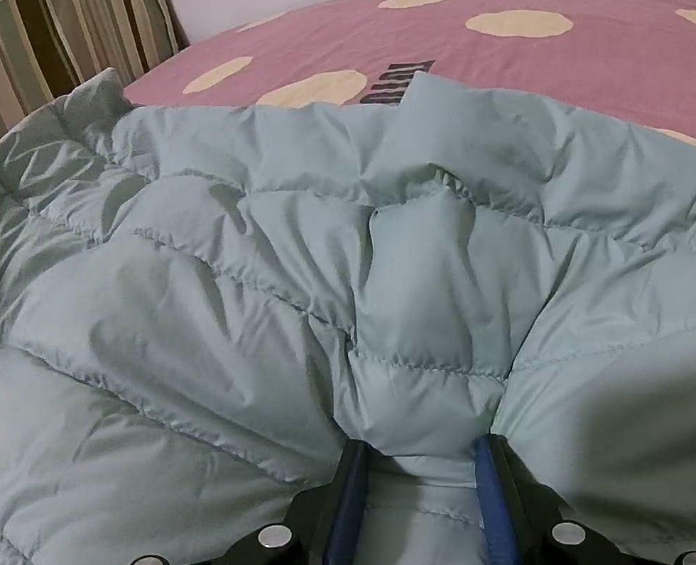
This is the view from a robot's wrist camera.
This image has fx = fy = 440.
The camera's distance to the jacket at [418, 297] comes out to 0.113 m.
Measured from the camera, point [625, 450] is 0.078 m away.
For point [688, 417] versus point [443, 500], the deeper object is point [443, 500].
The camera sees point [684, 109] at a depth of 0.200 m.
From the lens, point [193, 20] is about 0.862 m away.
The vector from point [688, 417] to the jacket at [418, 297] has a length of 0.075 m.
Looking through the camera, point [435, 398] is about 0.107 m away.
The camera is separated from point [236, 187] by 0.167 m.
